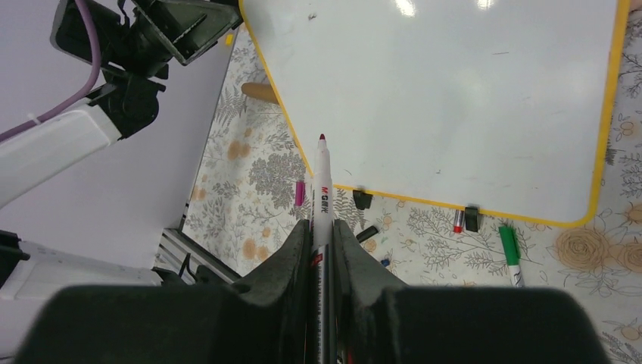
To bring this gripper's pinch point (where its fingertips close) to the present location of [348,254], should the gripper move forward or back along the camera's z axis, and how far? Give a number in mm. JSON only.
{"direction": "back", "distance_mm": 49}

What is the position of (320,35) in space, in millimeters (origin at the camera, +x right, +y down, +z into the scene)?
(-4, -155, 336)

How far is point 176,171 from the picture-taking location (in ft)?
2.775

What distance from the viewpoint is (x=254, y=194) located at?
2.108ft

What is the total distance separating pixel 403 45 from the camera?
0.961 ft

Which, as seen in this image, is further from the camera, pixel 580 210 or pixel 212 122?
pixel 212 122

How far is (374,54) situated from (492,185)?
6.94 inches

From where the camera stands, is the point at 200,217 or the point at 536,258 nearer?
the point at 536,258

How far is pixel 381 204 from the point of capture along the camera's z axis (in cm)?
46.3

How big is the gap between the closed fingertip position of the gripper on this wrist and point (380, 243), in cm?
32.1

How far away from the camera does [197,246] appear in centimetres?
74.4

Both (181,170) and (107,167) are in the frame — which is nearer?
(107,167)

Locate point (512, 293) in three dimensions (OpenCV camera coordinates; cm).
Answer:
(2.0, 1.1, 3.4)

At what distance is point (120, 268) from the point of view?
1.641ft

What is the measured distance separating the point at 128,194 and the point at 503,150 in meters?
0.790

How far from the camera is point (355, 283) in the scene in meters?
0.078

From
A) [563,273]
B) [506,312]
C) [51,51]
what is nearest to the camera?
[506,312]

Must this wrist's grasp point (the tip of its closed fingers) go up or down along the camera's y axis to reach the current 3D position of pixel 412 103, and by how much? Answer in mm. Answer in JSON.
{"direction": "up", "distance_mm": 100}

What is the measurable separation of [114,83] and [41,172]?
0.133m

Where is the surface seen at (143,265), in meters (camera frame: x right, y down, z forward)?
(-0.468, 0.205, 0.841)

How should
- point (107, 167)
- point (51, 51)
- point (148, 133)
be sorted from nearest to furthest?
point (51, 51) → point (107, 167) → point (148, 133)

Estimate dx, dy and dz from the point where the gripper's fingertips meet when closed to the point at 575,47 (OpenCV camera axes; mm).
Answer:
(175, -114, 74)

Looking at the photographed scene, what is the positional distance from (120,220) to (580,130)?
868 mm

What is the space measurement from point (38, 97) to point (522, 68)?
785 millimetres

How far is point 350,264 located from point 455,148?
0.905 ft

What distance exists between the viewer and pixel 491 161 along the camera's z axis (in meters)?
0.315

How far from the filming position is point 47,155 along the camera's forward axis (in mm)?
377
